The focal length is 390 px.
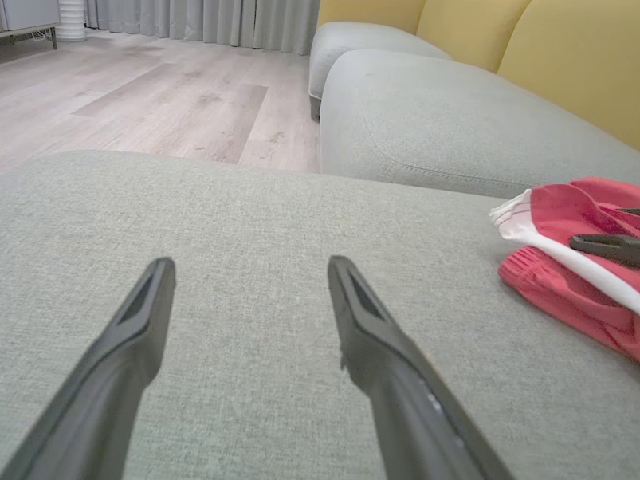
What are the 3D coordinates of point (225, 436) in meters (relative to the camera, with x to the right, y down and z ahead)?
(-0.039, 0.081, 0.157)

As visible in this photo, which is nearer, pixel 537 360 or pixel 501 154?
pixel 537 360

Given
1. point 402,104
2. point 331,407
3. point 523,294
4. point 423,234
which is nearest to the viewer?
point 331,407

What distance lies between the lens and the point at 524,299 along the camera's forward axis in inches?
10.63

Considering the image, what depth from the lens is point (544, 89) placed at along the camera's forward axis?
123.3 centimetres

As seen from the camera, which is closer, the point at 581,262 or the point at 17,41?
the point at 581,262

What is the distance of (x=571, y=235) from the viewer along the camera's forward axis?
0.909 ft

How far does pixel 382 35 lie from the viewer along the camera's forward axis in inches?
76.46

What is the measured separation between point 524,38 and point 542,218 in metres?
1.401

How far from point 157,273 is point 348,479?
0.119 metres

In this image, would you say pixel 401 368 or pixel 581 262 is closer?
pixel 401 368

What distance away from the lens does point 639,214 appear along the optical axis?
0.963 ft

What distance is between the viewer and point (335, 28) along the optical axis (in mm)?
2114

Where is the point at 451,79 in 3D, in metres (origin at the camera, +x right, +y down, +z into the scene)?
(0.329, -0.411, 1.059)

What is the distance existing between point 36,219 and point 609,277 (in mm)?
369

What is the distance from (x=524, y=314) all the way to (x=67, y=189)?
35.2 centimetres

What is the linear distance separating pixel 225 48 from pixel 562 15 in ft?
8.266

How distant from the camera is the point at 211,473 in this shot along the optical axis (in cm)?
14.4

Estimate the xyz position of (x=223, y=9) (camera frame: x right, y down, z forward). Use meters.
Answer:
(-0.792, -1.926, 3.121)

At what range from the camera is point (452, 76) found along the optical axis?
43.79 inches

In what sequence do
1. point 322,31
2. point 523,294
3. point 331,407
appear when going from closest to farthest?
1. point 331,407
2. point 523,294
3. point 322,31

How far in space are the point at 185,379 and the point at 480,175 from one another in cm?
54.2

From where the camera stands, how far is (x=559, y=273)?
25.4 centimetres
